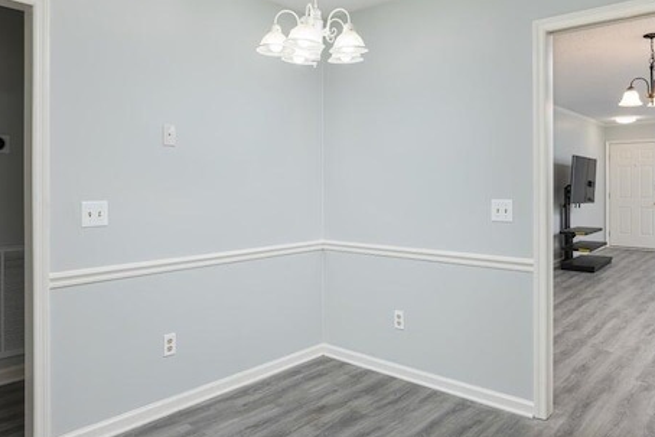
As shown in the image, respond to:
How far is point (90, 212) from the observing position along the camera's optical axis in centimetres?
257

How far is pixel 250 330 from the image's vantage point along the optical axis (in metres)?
3.35

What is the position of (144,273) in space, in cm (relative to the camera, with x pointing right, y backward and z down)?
(-97, -280, 29)

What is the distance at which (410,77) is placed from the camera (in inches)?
128

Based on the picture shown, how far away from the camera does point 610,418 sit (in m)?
2.78

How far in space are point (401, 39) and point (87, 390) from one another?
2692 millimetres

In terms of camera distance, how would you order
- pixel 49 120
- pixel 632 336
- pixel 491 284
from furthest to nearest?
pixel 632 336 → pixel 491 284 → pixel 49 120

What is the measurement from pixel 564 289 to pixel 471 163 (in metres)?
3.91

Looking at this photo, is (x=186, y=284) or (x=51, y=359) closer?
(x=51, y=359)

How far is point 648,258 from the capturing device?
27.7 feet

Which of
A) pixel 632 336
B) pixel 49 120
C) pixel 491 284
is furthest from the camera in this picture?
pixel 632 336

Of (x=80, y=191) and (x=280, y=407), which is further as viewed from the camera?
(x=280, y=407)

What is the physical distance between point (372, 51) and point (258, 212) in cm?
135

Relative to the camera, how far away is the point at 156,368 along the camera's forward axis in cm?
289

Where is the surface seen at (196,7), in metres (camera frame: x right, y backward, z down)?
(-0.76, -2.94, -1.23)

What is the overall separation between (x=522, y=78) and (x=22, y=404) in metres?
3.38

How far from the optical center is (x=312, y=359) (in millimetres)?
3723

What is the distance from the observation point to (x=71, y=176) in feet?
8.17

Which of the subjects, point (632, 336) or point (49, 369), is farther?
point (632, 336)

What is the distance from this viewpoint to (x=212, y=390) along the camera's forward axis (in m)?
3.15

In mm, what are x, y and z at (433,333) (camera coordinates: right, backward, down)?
(672, -3223, 722)

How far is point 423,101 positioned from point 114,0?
6.03 ft

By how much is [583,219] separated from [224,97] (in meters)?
7.98
